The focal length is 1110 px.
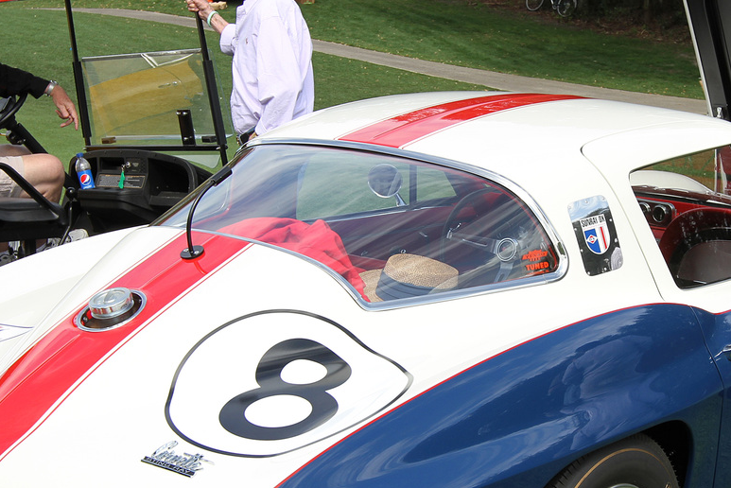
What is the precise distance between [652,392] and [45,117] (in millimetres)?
13743

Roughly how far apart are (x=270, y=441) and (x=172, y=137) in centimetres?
469

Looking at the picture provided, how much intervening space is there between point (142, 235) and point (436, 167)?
0.98m

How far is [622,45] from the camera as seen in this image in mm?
26393

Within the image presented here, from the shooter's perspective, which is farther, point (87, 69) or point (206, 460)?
point (87, 69)

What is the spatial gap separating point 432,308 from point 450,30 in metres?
24.4

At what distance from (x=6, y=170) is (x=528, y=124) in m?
3.51

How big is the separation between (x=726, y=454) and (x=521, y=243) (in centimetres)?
88

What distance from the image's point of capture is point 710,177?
12.1 feet

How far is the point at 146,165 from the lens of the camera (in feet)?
22.1

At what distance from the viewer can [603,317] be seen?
289 cm

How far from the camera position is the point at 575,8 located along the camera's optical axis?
29.8 meters

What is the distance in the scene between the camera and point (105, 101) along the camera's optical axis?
279 inches

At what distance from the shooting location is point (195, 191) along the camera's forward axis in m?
3.62

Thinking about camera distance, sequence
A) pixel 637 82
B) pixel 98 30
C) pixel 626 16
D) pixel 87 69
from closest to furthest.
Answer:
1. pixel 87 69
2. pixel 98 30
3. pixel 637 82
4. pixel 626 16

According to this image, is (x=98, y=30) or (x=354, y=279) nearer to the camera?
(x=354, y=279)

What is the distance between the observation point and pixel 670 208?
360 cm

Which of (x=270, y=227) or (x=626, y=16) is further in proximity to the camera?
(x=626, y=16)

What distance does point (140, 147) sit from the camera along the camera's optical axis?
6.88 meters

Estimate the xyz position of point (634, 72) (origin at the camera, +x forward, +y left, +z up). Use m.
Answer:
(22.78, -5.56, 3.56)

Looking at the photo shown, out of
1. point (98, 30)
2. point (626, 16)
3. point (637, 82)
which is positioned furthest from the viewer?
point (626, 16)

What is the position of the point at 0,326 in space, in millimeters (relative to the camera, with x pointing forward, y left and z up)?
(3537, 1113, -258)

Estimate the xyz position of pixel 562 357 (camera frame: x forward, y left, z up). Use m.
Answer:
(2.72, -0.49, -0.28)
